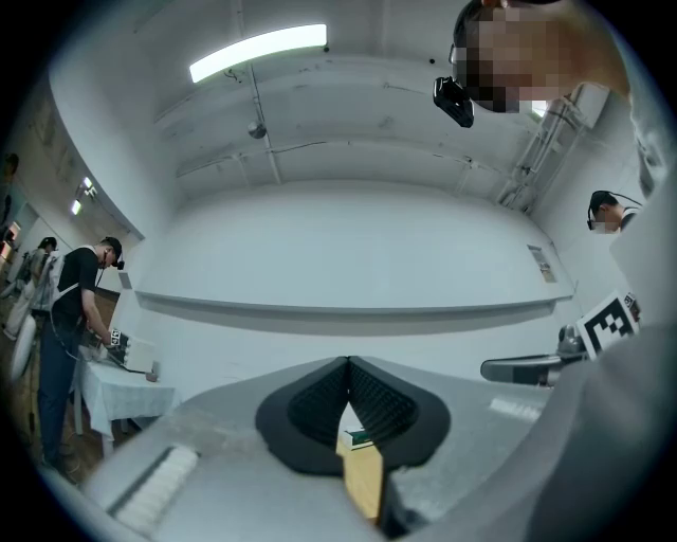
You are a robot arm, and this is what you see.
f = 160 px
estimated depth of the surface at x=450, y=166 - 56.1 inches.
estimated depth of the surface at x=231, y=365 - 34.9 inches.
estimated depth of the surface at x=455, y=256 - 45.6 inches.
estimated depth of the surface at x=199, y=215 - 60.1 inches.
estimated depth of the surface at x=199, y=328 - 39.5 inches.
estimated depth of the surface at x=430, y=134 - 52.2 inches.
